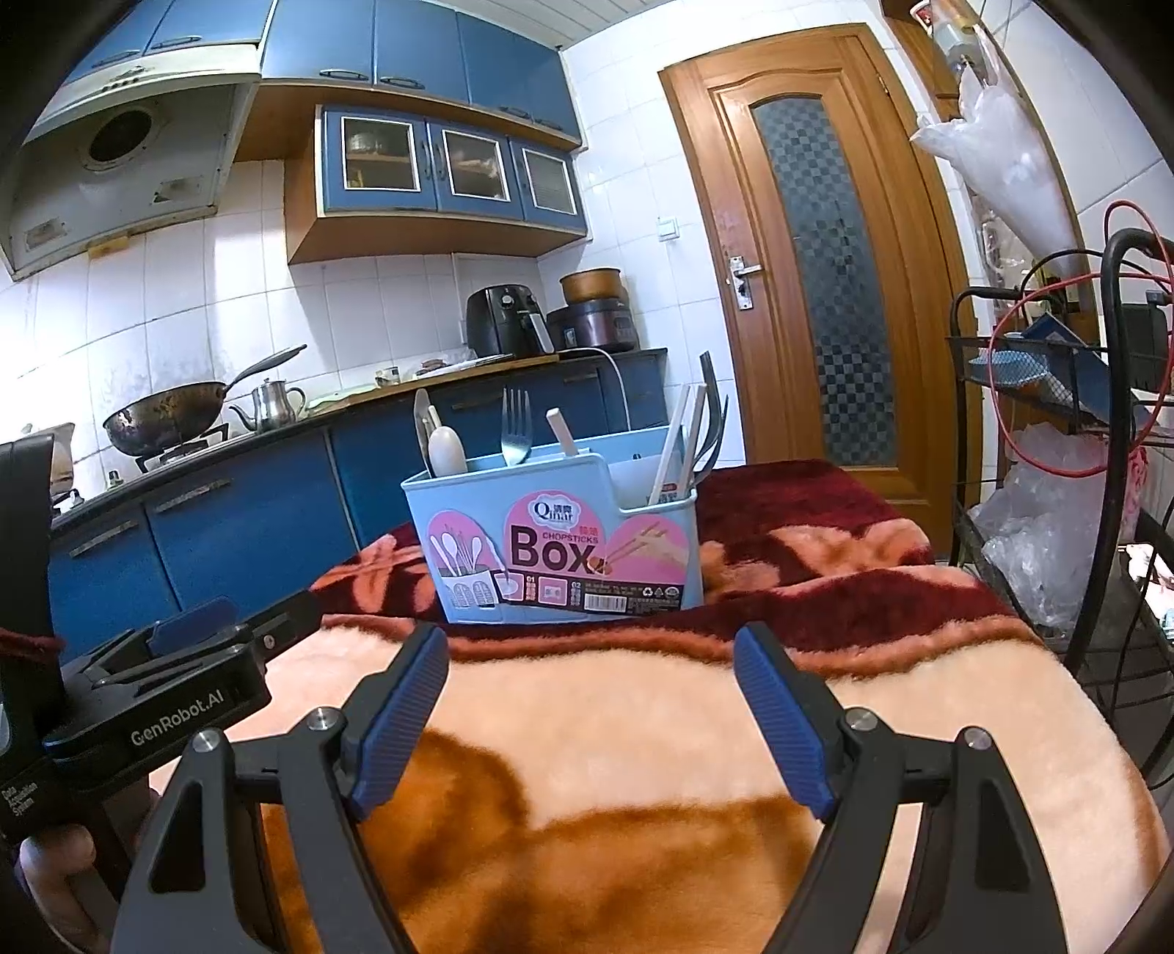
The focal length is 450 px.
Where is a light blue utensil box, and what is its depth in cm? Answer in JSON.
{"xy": [536, 541], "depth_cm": 27.3}
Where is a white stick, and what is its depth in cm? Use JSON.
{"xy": [670, 439], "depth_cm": 28.0}
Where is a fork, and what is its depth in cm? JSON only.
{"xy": [515, 402], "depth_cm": 30.9}
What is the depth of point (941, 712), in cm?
13.3
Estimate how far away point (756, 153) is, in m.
1.040
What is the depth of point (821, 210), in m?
1.036
